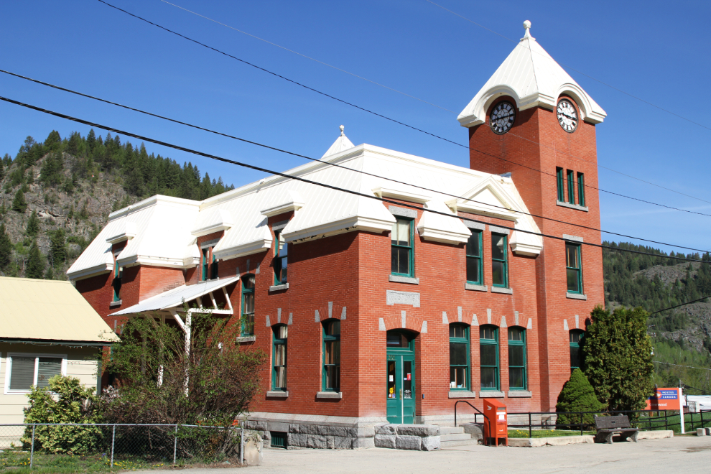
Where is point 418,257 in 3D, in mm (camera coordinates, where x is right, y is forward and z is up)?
(2057, 22344, -670)

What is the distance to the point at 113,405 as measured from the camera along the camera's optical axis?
1634 cm

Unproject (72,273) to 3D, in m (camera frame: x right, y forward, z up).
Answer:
(-14.17, 34.22, -1.82)

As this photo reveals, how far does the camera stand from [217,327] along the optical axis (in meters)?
19.1

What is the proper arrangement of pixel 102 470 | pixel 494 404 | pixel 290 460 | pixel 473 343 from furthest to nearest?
1. pixel 473 343
2. pixel 494 404
3. pixel 290 460
4. pixel 102 470

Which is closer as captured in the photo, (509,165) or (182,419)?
(182,419)

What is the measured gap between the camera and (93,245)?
3497 centimetres

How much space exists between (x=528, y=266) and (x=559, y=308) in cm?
197

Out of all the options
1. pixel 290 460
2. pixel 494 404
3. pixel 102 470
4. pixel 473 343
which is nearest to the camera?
pixel 102 470

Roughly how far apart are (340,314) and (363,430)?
3587 millimetres

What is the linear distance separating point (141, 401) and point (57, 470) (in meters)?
2.76

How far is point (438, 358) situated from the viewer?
22250 mm

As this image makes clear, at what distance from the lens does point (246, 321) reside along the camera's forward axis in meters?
25.7

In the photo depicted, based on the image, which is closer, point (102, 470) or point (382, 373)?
point (102, 470)

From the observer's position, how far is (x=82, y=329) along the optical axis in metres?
20.8

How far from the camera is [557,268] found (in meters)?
26.0

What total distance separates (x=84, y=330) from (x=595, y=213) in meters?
19.9

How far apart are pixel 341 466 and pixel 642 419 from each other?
15.4 metres

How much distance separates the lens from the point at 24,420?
56.4 ft

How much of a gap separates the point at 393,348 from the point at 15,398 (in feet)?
36.2

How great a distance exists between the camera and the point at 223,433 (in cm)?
1551

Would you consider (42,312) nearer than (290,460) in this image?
No

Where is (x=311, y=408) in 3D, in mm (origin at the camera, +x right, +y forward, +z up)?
(-1409, 21781, -5466)
